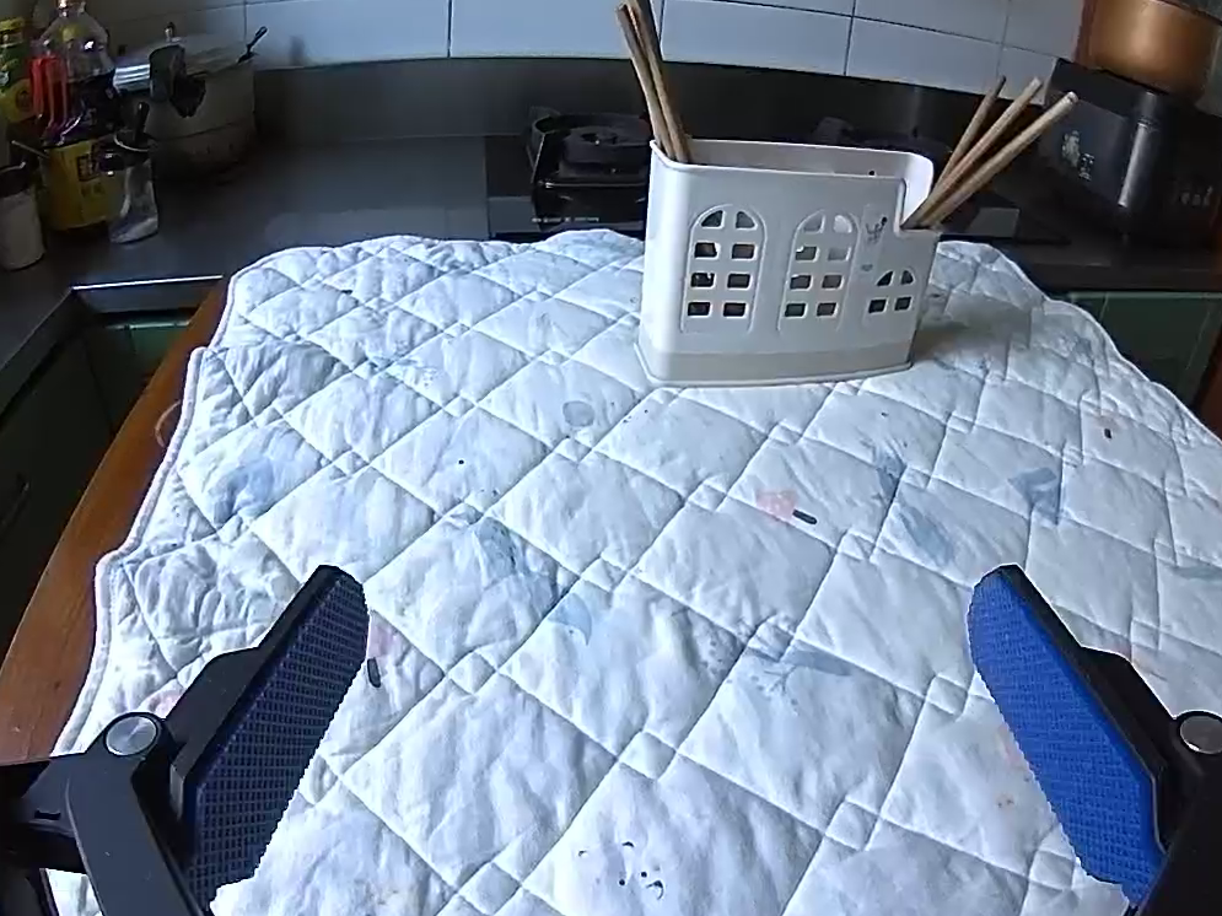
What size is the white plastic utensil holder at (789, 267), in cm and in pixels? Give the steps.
Physical size ≈ 15.8 cm
Edges: (782, 382), (796, 144)
Size in pixels = √((796 - 782)² + (382 - 144)²) = 238 px
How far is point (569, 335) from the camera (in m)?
0.523
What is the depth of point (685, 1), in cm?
111.0
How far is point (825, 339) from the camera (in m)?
0.491
